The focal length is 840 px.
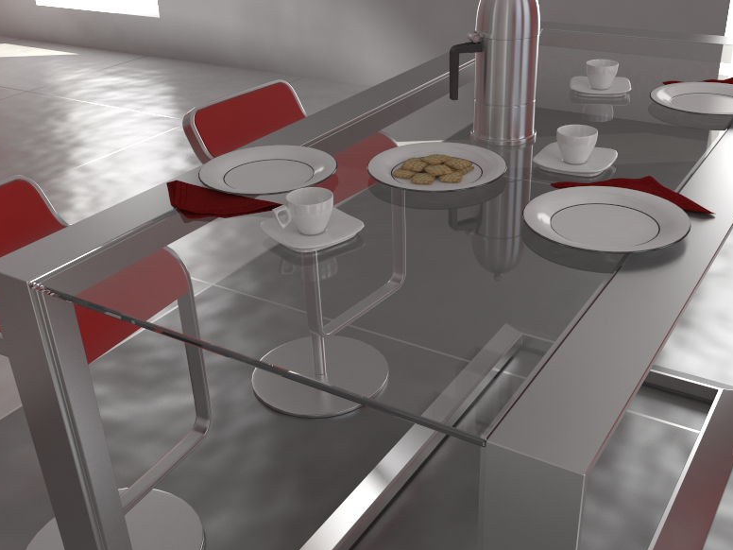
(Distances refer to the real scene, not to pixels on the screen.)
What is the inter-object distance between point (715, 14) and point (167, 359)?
10.7ft

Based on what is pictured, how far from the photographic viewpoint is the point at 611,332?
2.88ft

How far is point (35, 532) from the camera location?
2.05 m

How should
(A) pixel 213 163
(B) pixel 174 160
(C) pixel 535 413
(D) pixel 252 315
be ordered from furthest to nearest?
(B) pixel 174 160
(A) pixel 213 163
(D) pixel 252 315
(C) pixel 535 413

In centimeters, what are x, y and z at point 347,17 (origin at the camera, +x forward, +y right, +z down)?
(541, -12, -165)

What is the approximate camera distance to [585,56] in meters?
1.93

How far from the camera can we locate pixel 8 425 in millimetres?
2431

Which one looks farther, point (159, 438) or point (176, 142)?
point (176, 142)

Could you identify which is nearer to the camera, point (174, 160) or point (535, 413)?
point (535, 413)

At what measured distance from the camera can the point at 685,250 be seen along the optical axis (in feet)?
3.41

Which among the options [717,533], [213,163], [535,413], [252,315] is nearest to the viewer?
[535,413]

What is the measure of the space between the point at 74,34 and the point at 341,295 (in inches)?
263

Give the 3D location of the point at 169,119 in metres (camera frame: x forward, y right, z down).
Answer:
(5.03, -1.17, -0.93)

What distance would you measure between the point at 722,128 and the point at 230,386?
163 centimetres

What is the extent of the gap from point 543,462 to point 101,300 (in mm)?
553

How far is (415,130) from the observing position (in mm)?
1497

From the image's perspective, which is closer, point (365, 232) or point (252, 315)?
point (252, 315)

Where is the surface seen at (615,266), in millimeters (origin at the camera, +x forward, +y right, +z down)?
(1008, 301, -10)

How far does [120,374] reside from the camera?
8.66 feet

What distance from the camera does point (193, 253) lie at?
1.09 meters

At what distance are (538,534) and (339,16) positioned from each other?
5073 millimetres

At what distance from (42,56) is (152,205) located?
239 inches

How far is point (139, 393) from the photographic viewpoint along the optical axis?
8.35 feet
